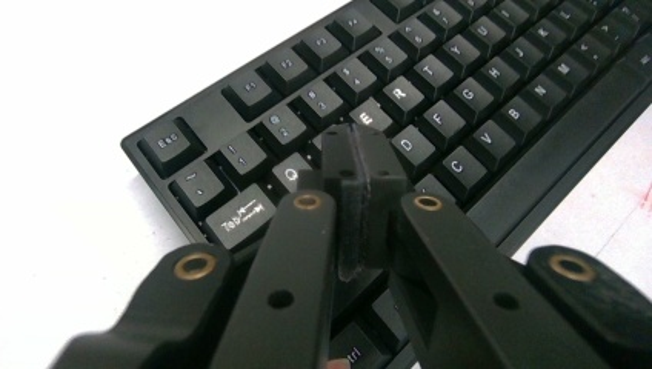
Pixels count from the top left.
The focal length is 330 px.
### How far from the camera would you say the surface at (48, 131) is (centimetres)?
~14.3 centimetres.

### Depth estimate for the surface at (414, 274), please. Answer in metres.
~0.072 metres.

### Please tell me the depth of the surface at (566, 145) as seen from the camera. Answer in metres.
~0.136 metres.

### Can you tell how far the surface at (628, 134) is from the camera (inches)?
~6.4 inches.

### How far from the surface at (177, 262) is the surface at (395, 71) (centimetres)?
~11.7 centimetres.

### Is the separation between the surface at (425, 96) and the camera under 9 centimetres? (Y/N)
N.

